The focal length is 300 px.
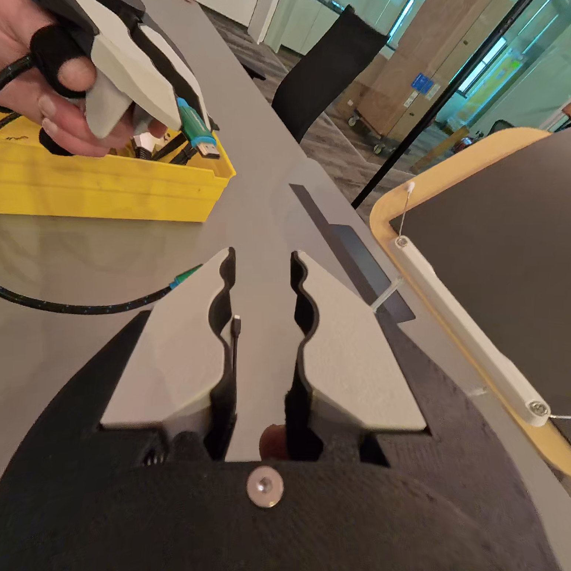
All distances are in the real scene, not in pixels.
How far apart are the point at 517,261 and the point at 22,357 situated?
1.596 ft

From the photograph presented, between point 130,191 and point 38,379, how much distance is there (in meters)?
0.23

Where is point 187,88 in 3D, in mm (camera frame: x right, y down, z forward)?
(-64, -126, 186)

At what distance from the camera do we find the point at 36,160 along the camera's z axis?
276 mm

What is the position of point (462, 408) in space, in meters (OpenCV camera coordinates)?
(0.039, 0.028, 0.070)

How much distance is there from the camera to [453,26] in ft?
9.57

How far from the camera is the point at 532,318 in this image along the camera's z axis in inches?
12.11

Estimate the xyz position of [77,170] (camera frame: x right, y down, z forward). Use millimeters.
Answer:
(-226, -123, 302)

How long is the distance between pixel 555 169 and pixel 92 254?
0.54 metres

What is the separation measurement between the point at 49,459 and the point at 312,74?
4.840 feet

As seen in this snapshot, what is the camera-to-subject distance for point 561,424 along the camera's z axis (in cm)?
27.7

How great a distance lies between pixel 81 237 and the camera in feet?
1.13

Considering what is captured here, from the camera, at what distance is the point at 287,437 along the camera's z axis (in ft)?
1.07

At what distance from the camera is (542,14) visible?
4.00 meters

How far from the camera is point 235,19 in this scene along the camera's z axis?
4355 mm

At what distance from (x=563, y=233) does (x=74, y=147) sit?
1.525 ft

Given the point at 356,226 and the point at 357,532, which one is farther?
the point at 356,226

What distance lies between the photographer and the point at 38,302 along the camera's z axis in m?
0.22

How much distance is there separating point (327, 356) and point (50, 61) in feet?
0.71
